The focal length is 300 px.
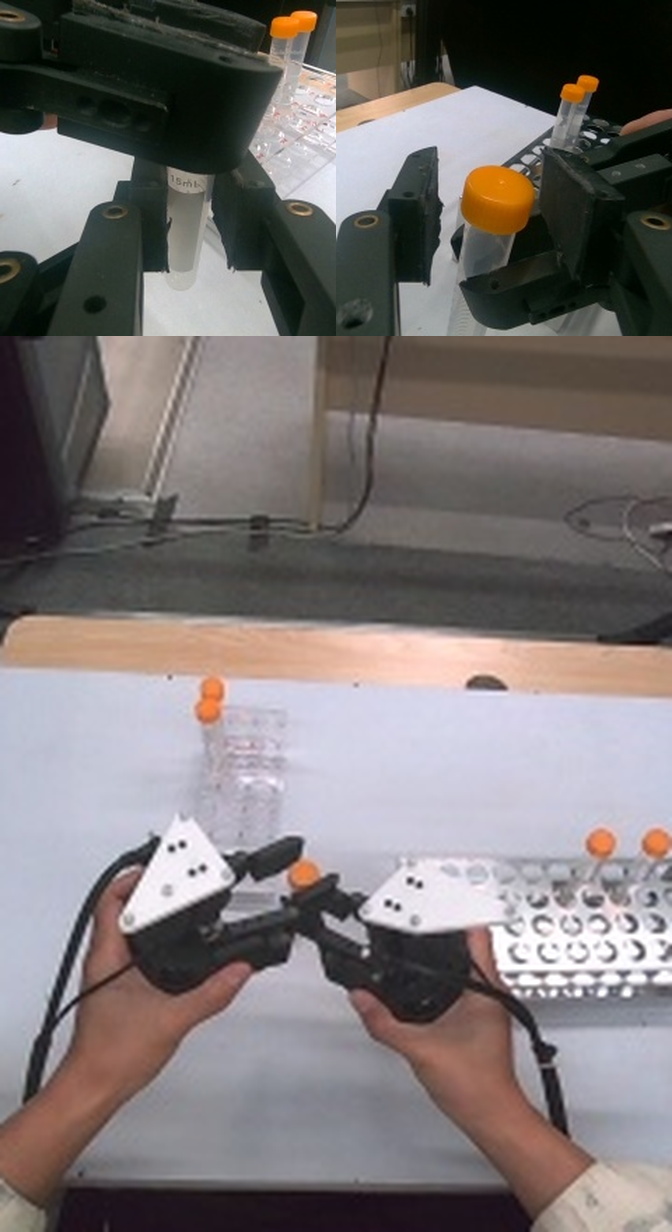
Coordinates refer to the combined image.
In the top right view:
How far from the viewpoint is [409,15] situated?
165.2 centimetres

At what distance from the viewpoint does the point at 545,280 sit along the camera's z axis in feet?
0.323

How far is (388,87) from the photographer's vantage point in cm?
176.5

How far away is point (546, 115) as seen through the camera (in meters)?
0.569

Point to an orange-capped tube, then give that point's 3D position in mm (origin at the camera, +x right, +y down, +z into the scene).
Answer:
(492,231), at (-4, 18, 89)

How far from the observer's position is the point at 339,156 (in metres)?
0.359

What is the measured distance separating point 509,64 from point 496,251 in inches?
49.66

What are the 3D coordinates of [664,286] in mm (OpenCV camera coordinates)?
(26, 20, 55)

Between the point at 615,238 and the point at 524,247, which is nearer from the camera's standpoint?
the point at 615,238

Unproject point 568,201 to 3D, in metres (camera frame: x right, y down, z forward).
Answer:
(0.018, 0.009, 0.088)

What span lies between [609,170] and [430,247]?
8.7 cm

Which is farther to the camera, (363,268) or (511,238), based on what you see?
(511,238)

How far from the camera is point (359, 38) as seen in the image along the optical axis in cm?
148.3

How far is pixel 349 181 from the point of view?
32.4 cm

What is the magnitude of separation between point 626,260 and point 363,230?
0.060 metres

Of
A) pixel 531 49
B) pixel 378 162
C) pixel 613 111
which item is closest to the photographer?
pixel 378 162

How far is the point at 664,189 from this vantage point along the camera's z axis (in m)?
0.139

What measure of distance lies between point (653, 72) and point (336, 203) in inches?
37.88
